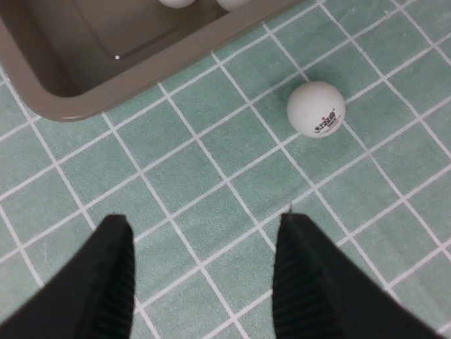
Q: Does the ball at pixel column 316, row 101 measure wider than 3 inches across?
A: no
